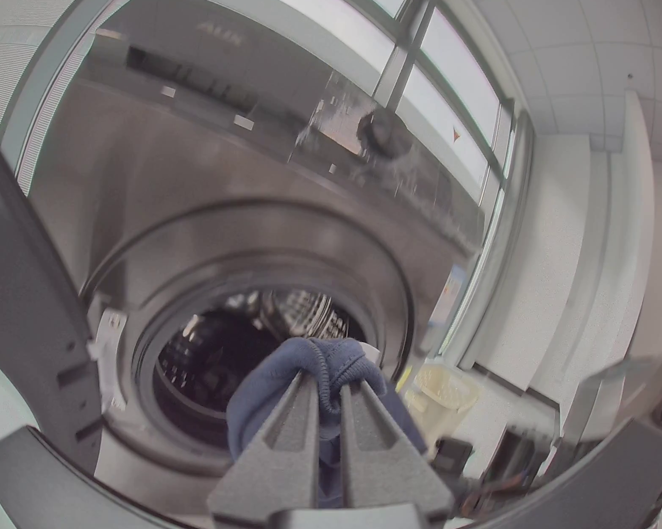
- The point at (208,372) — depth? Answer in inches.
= 14.7
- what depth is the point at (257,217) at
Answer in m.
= 0.183
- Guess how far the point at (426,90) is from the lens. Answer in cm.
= 113.8
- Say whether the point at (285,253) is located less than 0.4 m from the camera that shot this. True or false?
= True.
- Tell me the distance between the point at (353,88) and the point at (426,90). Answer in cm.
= 150.2
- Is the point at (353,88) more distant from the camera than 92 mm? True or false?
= True.
